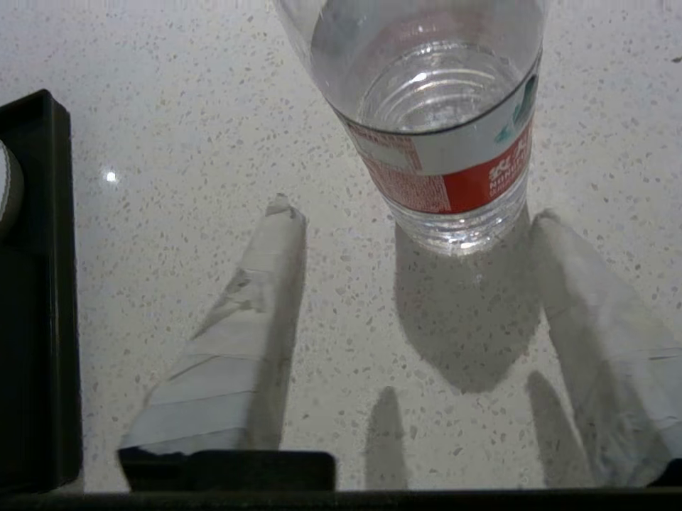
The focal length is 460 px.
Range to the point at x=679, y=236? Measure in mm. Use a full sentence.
The distance from the camera to the point at x=679, y=236 is 190 mm.
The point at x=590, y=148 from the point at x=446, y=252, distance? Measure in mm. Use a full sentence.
The distance of the point at x=590, y=148 from the point at x=446, y=252 is about 87 mm.
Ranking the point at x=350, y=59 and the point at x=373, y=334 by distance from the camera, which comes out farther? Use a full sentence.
Of the point at x=350, y=59 and the point at x=373, y=334, the more distant from the viewpoint is the point at x=373, y=334.
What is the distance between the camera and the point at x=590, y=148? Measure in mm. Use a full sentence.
The estimated depth of the point at x=590, y=148 from the camera is 212 mm.
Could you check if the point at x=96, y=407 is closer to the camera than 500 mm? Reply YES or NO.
YES.
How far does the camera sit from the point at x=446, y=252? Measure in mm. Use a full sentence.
From the lens, the point at x=446, y=252 is about 215 mm away.
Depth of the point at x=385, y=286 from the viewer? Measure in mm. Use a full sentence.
As far as I can tell, the point at x=385, y=286 is 225 mm from the camera.
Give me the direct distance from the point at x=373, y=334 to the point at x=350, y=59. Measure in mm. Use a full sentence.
The point at x=373, y=334 and the point at x=350, y=59 are 144 mm apart.
